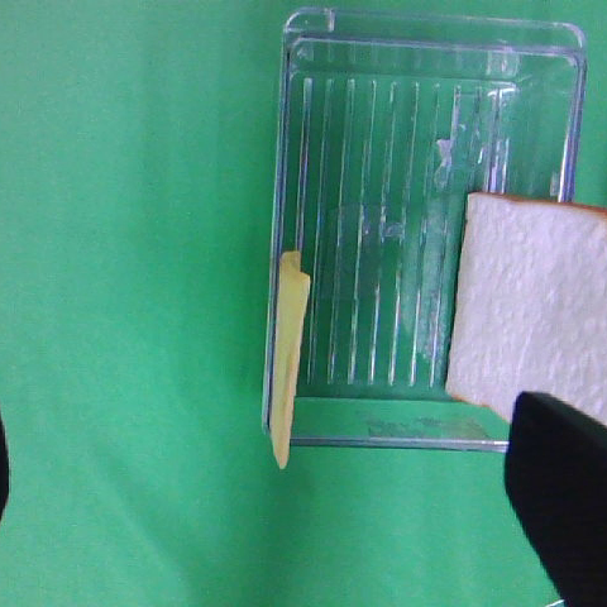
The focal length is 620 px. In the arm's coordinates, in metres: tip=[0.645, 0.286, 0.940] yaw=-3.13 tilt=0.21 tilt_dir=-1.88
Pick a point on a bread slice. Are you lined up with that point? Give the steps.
Bread slice: at (560, 290)
Going straight down, the gripper lands at: (222, 271)
Gap right in the image ≈ 0.133 m
Gap up in the image ≈ 0.007 m, ignoring height (the point only appears below the landing spot because of the viewpoint)
Image right, in the arm's axes = (cos(yaw), sin(yaw)) = (cos(-3.13), sin(-3.13)) = (-1.000, -0.012)
Image up, in the arm's axes = (-sin(yaw), cos(yaw)) = (0.012, -1.000)
Move = gap right × image right + gap up × image up = 0.133 × (-1.000, -0.012) + 0.007 × (0.012, -1.000) = (-0.133, -0.009) m
Goal = tip + move = (0.645, 0.286) + (-0.133, -0.009) = (0.512, 0.277) m
Length of the move = √((-0.133)² + (-0.009)²) = 0.133 m
Lined up (within 0.02 m)? 0.133 ≥ 0.02, so no
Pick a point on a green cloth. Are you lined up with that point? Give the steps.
Green cloth: at (63, 158)
Going straight down, the gripper lands at: (222, 271)
Gap right in the image ≈ -0.080 m
Gap up in the image ≈ 0.056 m
Image right, in the arm's axes = (cos(yaw), sin(yaw)) = (cos(-3.13), sin(-3.13)) = (-1.000, -0.012)
Image up, in the arm's axes = (-sin(yaw), cos(yaw)) = (0.012, -1.000)
Move = gap right × image right + gap up × image up = -0.080 × (-1.000, -0.012) + 0.056 × (0.012, -1.000) = (0.081, -0.055) m
Goal = tip + move = (0.645, 0.286) + (0.081, -0.055) = (0.726, 0.231) m
Length of the move = √(0.081² + (-0.055)²) = 0.098 m
Lined up (within 0.02 m)? 0.098 ≥ 0.02, so no
